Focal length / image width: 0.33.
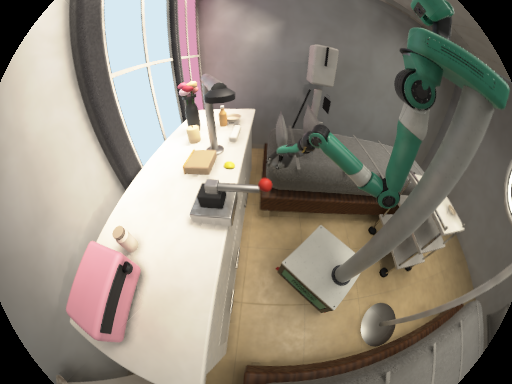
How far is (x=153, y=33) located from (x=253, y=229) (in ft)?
6.446

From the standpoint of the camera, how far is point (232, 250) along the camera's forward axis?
1050 mm

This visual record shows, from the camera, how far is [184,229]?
25.91 inches

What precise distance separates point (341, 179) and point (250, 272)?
42.75 inches

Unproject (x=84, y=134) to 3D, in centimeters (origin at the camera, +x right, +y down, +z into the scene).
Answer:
(-91.6, -30.7, 51.9)

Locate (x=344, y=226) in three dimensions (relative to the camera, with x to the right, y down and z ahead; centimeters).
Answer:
(93.9, 36.6, 158.7)

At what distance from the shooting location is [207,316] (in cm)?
42.6

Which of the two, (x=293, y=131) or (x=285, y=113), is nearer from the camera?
(x=293, y=131)

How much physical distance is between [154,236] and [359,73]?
8.723 ft

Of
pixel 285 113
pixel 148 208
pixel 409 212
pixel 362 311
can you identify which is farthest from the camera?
pixel 285 113

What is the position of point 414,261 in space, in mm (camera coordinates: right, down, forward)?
(1493, 654, 976)

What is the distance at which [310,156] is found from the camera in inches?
54.95

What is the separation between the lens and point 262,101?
2.015 metres

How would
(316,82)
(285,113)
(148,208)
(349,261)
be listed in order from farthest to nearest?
(285,113)
(316,82)
(349,261)
(148,208)

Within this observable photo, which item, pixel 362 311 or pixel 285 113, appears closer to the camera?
pixel 362 311

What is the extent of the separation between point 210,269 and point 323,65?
2.011 meters

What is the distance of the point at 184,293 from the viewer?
474 mm

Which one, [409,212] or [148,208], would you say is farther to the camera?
[148,208]

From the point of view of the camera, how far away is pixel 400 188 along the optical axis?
45.8 centimetres

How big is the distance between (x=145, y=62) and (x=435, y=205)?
5.786ft

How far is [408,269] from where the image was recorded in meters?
1.118

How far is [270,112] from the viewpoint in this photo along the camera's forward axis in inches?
83.57

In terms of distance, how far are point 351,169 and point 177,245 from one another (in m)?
0.729
